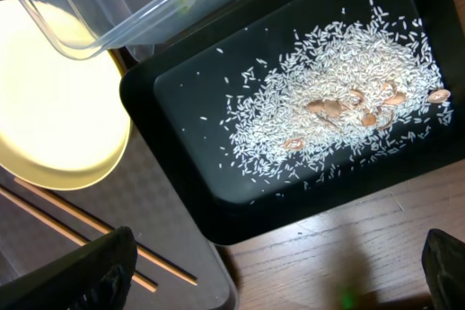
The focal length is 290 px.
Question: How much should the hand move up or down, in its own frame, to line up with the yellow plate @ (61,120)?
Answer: 0.031 meters down

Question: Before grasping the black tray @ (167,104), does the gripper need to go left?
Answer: Yes

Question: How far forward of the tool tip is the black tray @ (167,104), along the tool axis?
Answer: 0.208 meters

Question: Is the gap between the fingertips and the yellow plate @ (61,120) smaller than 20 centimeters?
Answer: No

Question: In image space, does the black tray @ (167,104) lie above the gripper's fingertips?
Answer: Yes

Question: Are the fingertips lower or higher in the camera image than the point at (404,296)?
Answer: Higher

